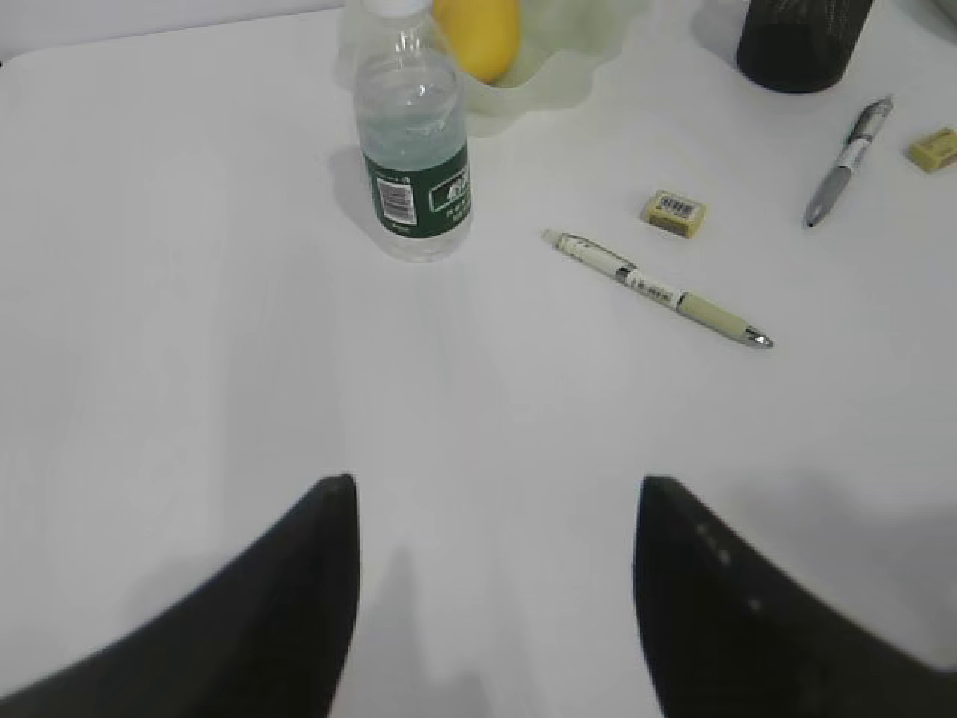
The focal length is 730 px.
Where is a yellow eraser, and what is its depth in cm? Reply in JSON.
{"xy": [669, 210], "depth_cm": 45.7}
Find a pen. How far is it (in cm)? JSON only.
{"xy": [690, 305], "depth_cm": 42.0}
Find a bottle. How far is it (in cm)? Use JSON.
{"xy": [410, 103], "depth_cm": 36.8}
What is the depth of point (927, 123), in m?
0.509
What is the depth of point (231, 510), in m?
0.366
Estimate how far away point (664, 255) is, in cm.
45.1
